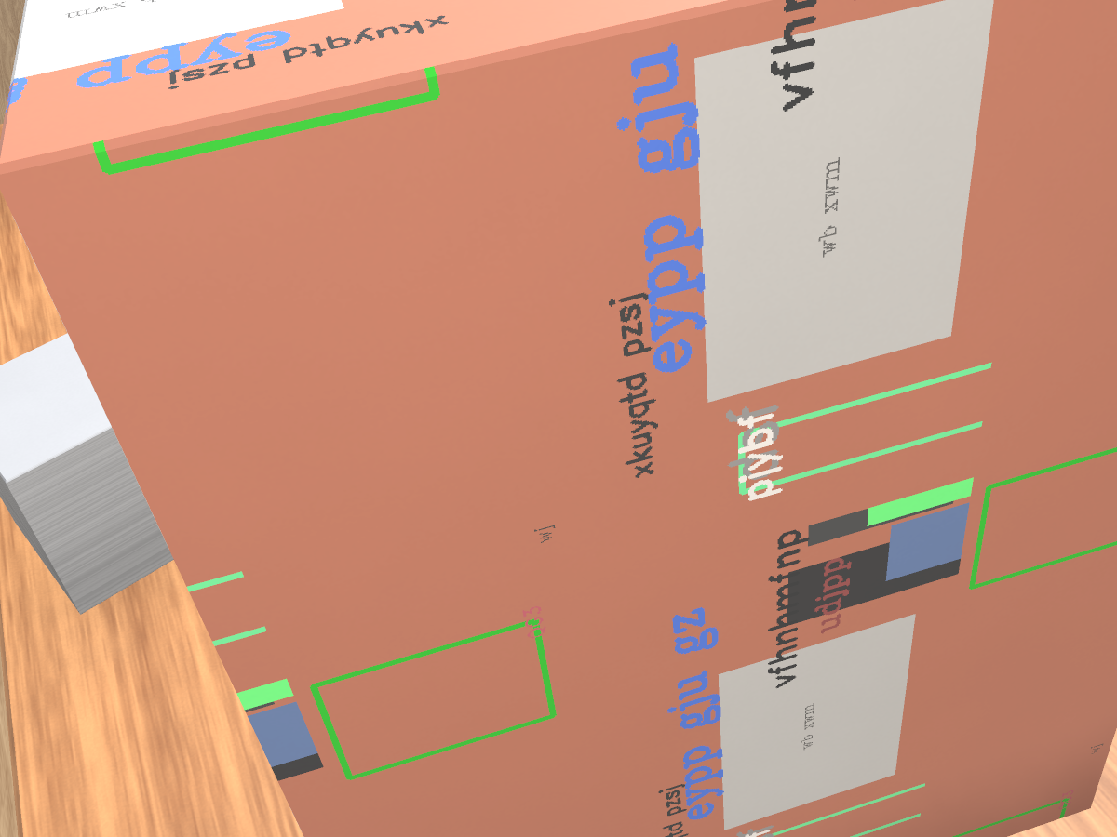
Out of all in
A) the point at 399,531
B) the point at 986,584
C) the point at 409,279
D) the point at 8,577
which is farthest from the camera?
the point at 8,577

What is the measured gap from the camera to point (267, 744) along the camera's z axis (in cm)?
18.8

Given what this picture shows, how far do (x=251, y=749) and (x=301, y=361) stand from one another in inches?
8.19

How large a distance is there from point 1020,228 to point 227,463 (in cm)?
11.1

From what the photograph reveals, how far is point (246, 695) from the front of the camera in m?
0.179

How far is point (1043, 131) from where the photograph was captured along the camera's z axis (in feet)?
0.512

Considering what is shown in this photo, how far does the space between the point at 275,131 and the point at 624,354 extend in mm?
55

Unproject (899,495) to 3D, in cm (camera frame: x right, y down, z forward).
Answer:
(5.5, 1.2, 19.3)

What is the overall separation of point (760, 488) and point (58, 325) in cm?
39.3

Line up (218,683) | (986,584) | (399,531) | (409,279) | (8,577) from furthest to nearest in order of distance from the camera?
(8,577) > (218,683) > (986,584) > (399,531) > (409,279)

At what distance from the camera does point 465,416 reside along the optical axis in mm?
158

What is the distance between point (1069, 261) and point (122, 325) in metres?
0.128

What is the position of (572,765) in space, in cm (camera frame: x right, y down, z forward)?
(0.3, 6.2, 21.4)

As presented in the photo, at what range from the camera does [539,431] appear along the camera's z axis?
164mm

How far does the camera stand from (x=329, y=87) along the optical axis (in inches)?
5.02

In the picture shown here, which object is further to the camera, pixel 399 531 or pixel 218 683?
pixel 218 683

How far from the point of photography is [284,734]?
0.614 ft

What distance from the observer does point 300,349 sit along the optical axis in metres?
0.145

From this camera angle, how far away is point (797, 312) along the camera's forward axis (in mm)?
163

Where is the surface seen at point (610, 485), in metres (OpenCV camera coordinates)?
(0.007, 0.010, 0.174)

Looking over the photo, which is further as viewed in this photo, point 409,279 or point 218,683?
point 218,683

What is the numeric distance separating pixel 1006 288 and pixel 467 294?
79mm
